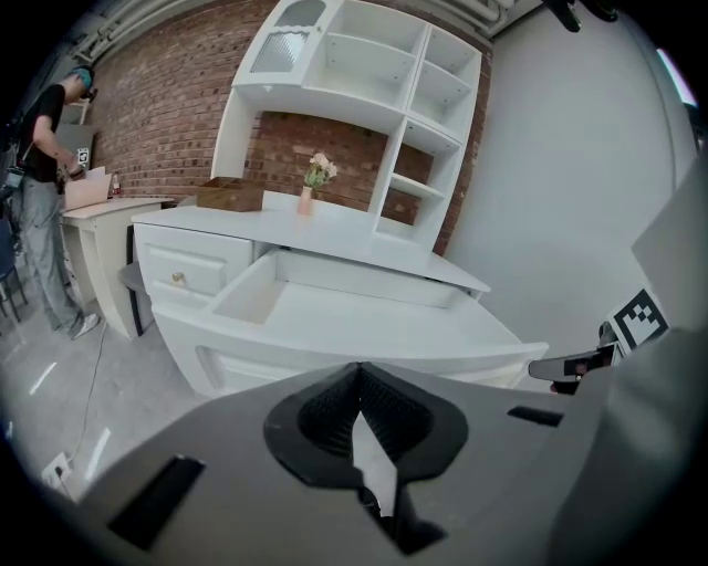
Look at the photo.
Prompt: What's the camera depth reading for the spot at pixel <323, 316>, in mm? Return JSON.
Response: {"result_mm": 329}

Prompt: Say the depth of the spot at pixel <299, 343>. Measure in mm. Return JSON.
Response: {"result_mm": 124}

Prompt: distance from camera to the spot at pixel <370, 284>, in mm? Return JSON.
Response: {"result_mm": 429}

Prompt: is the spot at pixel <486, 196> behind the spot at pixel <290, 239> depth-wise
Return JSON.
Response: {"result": true}

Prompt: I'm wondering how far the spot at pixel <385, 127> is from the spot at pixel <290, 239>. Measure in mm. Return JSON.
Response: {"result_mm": 753}

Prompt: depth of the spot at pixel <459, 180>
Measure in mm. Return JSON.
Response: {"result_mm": 864}

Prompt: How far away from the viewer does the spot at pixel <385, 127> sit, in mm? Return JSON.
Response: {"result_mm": 611}

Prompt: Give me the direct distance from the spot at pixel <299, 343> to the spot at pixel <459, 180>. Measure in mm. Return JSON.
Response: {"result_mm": 1230}

